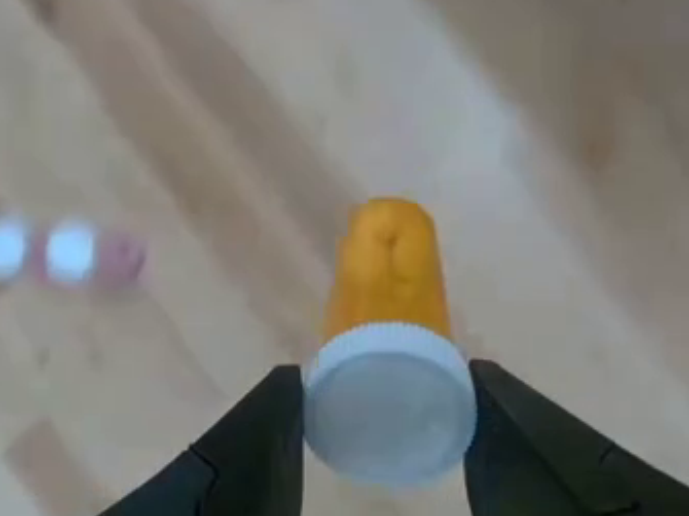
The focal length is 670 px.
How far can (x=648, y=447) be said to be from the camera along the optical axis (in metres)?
0.337

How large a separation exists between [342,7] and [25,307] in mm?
251

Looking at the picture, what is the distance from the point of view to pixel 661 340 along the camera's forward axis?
13.34 inches

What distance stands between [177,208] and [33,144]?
99mm

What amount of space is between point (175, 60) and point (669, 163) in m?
0.269

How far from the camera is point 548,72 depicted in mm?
352

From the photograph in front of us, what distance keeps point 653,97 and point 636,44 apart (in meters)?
0.028

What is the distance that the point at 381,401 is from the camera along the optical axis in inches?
3.72

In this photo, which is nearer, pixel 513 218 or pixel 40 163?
pixel 513 218

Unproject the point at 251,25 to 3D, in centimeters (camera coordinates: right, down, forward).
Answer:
(-5.2, -12.9, 37.4)

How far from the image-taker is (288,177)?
36.8 cm

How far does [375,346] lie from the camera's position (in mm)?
92

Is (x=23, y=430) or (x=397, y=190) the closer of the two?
(x=397, y=190)

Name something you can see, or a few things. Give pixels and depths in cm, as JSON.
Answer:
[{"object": "orange medicine bottle", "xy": [389, 352], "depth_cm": 9.1}]

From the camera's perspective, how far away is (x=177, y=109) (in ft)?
1.241

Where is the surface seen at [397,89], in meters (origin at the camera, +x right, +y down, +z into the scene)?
(0.028, -0.090, 0.362)

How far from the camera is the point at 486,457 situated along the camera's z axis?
0.294ft
